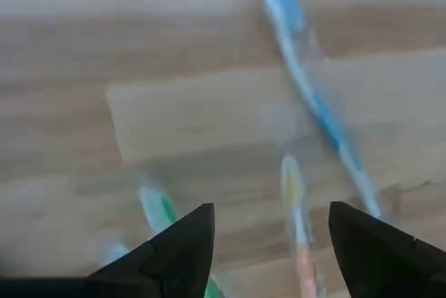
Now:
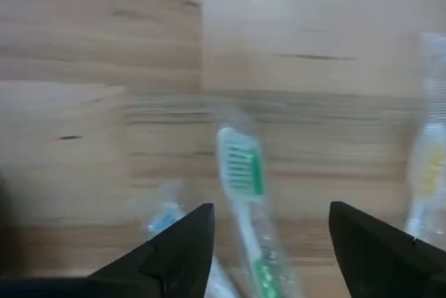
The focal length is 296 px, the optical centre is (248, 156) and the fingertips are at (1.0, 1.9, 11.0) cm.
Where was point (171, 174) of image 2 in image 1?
[114, 225]
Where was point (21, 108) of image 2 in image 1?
out of view
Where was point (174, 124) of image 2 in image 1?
[108, 191]
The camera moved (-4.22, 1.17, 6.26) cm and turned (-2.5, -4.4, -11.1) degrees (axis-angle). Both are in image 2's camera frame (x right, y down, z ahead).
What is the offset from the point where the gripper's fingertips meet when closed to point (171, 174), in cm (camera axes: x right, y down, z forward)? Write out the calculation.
Same point in image 1: (114, 225)
Lens distortion: small
With the camera's turn undone = (114, 225) rotated by (2.5, 4.4, 11.1) degrees = (132, 186)
Parallax in x = 132 − 171 = -39 px
Pixels from centre = 132 − 248 = -116 px
Depth = (focal length × move right − pixels from centre × move ahead) / parallax = (296 × (-4.22) − (-116) × 6.26) / (-39) = (-1249.12 − (-726.16)) / (-39) = -522.96 / (-39) = 13.4 cm
Right of the camera = (x − centre x) × depth / focal length = (171 − 248) × 13.4 / 296 = -3.5 cm
Down from the camera = (y − centre y) × depth / focal length = (174 − 156) × 13.4 / 296 = 0.8 cm
From the fingertips = (right, down, depth) − fingertips = (-3.5, 0.8, 13.4) − (1.0, 1.9, 11.0) = (-4.5, -1.1, 2.4) cm
Would closing now pinch that exact spot? no
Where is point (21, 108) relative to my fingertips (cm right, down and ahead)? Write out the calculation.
Same point in image 1: out of view, so can't triangulate
Depth ≈ 11.4 cm
Right of the camera ≈ -8.9 cm
Down from the camera ≈ -1.9 cm
From the fingertips = (right, down, depth) − fingertips = (-8.9, -1.9, 11.4) − (1.0, 1.9, 11.0) = (-9.9, -3.8, 0.4) cm
Would closing now pinch that exact spot? no
